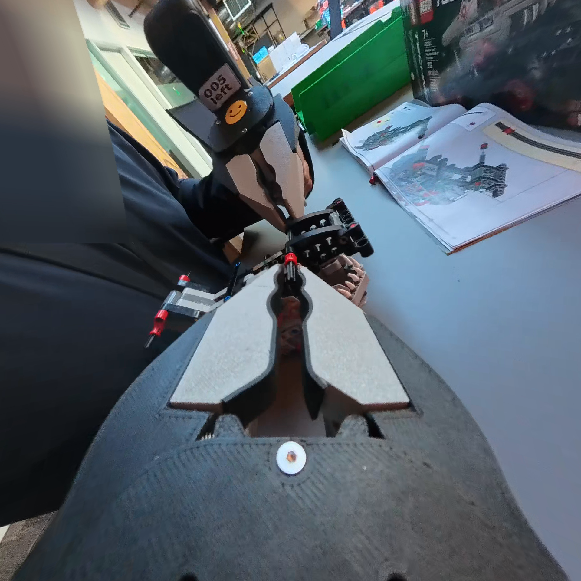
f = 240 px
* **the green bin at pixel [346, 85] rearward offset from the spot at pixel [490, 304] (inches):** 13
* **estimated depth of the model at pixel [327, 242] (inches):** 6
* **depth offset the spot at pixel [35, 528] relative to the bush at pixel [290, 257] (inches):** 45
* **closer: the spot at pixel [90, 271] or the spot at pixel [300, 239]:** spot at pixel [300, 239]
